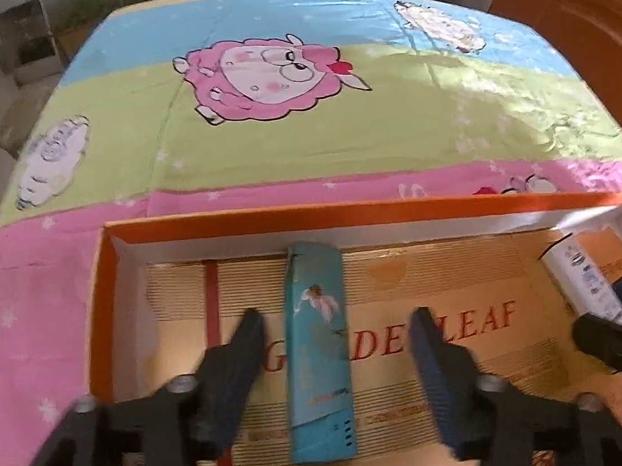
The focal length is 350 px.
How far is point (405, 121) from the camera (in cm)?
20.5
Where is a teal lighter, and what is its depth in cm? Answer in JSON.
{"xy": [322, 432], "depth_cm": 9.6}
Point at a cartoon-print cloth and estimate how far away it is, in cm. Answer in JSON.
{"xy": [272, 96], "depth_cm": 20.2}
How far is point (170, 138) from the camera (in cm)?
17.4
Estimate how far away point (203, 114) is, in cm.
18.7
